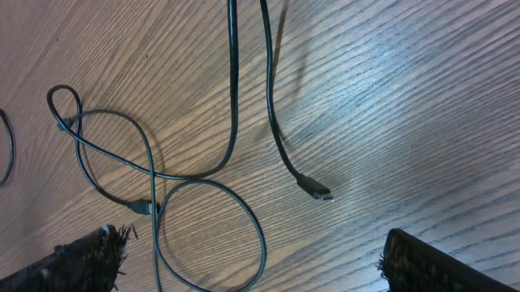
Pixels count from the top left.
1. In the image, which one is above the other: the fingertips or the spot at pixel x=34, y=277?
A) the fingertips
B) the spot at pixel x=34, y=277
A) the fingertips
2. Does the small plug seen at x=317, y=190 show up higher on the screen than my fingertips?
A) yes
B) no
A) yes
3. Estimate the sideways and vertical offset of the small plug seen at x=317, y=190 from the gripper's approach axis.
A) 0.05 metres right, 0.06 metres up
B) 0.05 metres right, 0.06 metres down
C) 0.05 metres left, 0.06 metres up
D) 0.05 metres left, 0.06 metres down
B) 0.05 metres right, 0.06 metres down
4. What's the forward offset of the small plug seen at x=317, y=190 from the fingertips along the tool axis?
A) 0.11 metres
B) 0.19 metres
A) 0.11 metres
